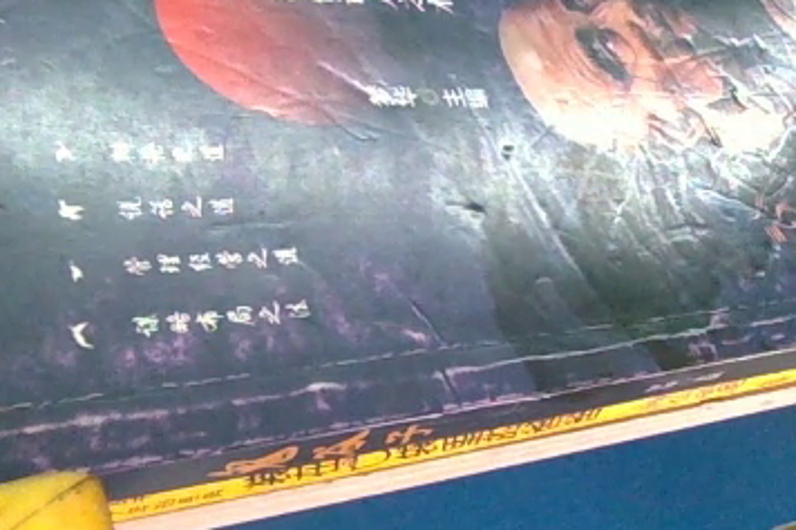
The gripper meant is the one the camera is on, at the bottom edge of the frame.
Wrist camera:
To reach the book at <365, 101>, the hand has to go left.
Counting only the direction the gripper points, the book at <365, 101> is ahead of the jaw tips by 5.9 centimetres.
